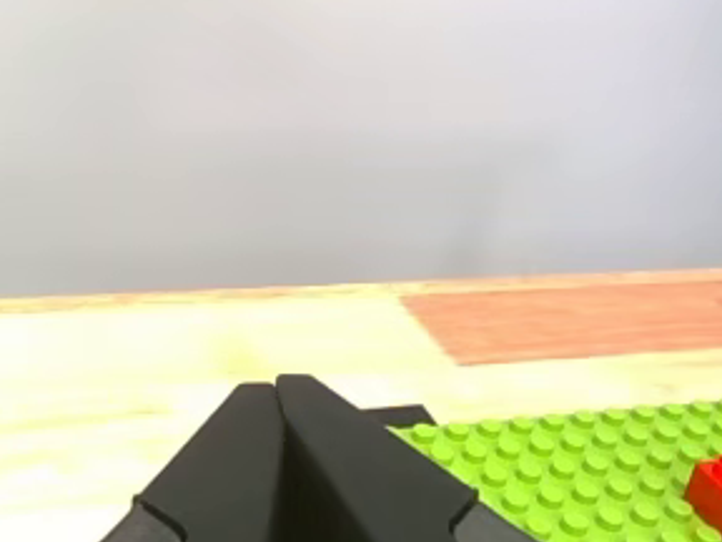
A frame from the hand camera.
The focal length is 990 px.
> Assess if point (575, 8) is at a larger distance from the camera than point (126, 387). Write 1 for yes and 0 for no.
1
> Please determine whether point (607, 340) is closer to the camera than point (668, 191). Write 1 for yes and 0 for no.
1
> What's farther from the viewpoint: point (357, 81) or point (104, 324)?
point (357, 81)
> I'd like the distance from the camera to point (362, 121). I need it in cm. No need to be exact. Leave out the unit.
112
